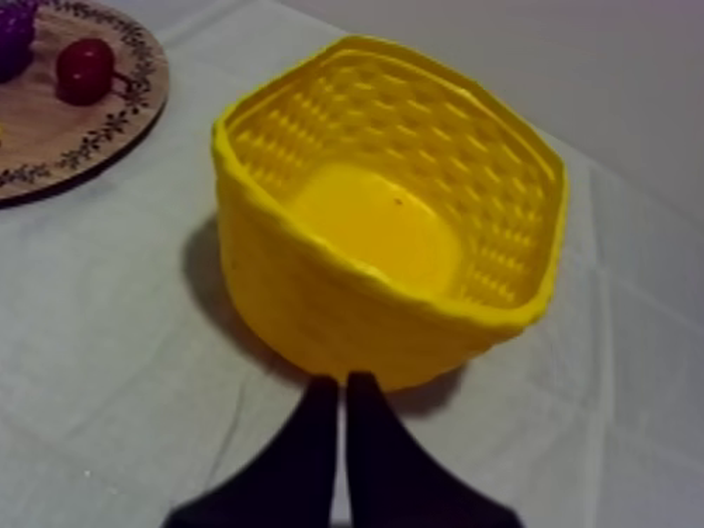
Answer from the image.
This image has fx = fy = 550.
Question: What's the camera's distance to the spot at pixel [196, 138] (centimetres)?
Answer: approx. 39.3 cm

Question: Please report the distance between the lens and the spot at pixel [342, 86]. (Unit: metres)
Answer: approx. 0.371 m

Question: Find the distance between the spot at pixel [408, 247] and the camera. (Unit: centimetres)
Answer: approx. 39.5 cm

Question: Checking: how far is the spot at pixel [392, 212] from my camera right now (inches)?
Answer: approx. 16.2 in

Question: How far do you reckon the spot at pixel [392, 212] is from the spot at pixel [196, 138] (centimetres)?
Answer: approx. 16.0 cm

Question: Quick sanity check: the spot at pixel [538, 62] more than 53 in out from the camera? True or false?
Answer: false

